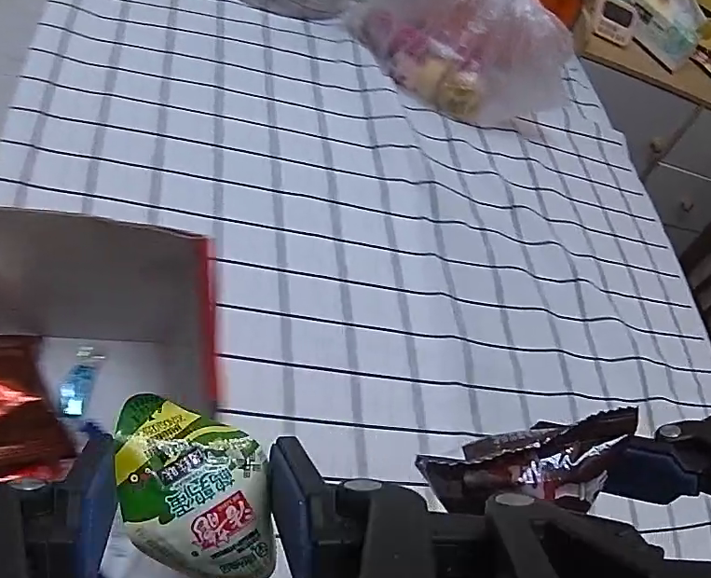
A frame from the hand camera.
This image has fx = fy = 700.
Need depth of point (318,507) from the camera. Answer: 10.8 centimetres
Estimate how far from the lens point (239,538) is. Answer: 13.2 centimetres
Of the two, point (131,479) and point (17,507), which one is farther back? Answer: Point (131,479)
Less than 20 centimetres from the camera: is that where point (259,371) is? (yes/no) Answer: No
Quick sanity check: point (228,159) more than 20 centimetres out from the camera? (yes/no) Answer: Yes
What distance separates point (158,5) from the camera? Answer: 63.0 centimetres
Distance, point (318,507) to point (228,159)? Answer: 46.2 centimetres
